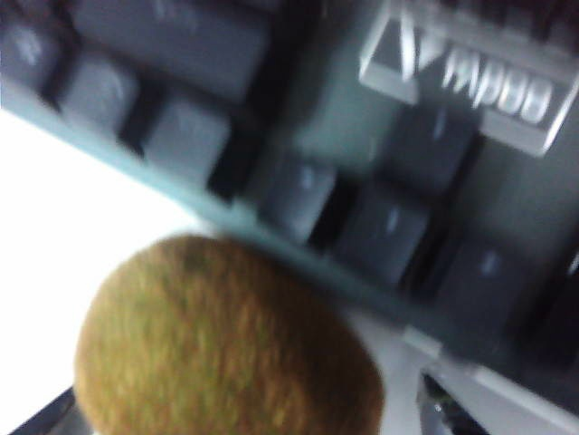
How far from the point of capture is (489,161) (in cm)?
8.6

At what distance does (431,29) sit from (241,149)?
0.159 ft

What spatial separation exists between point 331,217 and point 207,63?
0.04 meters

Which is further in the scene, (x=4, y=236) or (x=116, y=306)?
(x=4, y=236)

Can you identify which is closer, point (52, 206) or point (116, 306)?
point (116, 306)

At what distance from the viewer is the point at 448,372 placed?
0.378ft

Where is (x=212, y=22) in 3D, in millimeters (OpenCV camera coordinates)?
(-18, -43, 91)

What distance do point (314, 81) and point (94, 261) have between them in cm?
9.5

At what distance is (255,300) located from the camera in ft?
0.26

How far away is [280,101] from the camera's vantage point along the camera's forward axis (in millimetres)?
95

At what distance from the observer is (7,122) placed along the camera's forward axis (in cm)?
14.7

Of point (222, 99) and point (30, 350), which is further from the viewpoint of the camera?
point (30, 350)

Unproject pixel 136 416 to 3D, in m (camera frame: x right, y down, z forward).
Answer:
(-0.028, 0.035, 0.073)

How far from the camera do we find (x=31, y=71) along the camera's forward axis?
4.02 inches

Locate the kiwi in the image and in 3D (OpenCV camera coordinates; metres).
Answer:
(225, 335), at (-0.013, 0.022, 0.076)

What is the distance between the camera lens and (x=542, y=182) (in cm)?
8.4

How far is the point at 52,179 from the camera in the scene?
142 mm

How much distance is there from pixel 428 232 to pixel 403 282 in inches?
0.46
